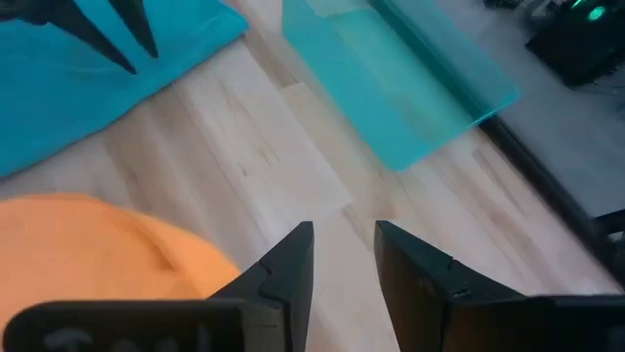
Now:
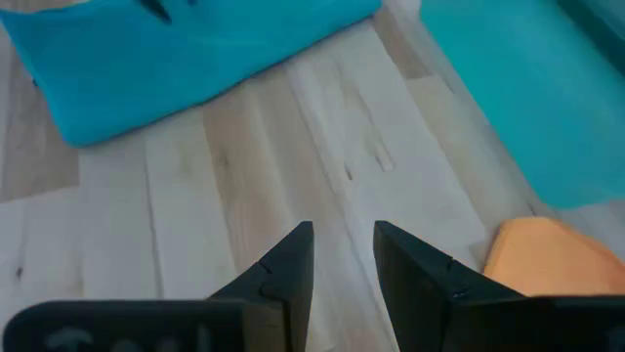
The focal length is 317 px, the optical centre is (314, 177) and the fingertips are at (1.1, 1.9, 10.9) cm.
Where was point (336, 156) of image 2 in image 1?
[231, 160]
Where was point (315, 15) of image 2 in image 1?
[193, 40]
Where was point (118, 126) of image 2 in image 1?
[24, 160]
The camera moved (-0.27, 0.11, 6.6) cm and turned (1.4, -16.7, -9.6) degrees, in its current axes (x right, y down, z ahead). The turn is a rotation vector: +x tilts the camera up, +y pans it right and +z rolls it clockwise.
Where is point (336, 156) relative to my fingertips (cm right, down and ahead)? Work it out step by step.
Same point in image 1: (231, 160)
Lens distortion: small
With the camera's turn undone = (231, 160) rotated by (-1.4, 16.7, 9.6) degrees = (328, 163)
Parallax in x = 328 - 336 = -8 px, too small to triangulate
Depth by eye ≈ 24.3 cm
Right of the camera = (x - centre x) × depth / focal length = (336 - 314) × 24.3 / 317 = 1.7 cm
Down from the camera = (y - centre y) × depth / focal length = (156 - 177) × 24.3 / 317 = -1.6 cm
Offset = (right, down, depth) - fingertips = (1.7, -1.6, 24.3) - (1.1, 1.9, 10.9) = (0.6, -3.5, 13.4) cm
Between the fingers? no
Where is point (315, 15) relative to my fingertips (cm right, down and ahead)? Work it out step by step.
Same point in image 1: (193, 40)
Lens distortion: small
With the camera's turn undone = (193, 40) rotated by (-1.4, 16.7, 9.6) degrees = (313, 47)
Parallax in y = 47 - 15 = 32 px
Pixels from centre = 47 - 177 = -130 px
Depth = (focal length × move down - pixels from centre × move ahead) / parallax = (317 × 0.11 - (-130) × 6.6) / 32 = (34.87 - (-858)) / 32 = 892.87 / 32 = 27.9 cm
Right of the camera = (x - centre x) × depth / focal length = (315 - 314) × 27.9 / 317 = 0.1 cm
Down from the camera = (y - centre y) × depth / focal length = (15 - 177) × 27.9 / 317 = -14.3 cm
Offset = (right, down, depth) - fingertips = (0.1, -14.3, 27.9) - (1.1, 1.9, 10.9) = (-1.0, -16.2, 17.0) cm
Between the fingers? no
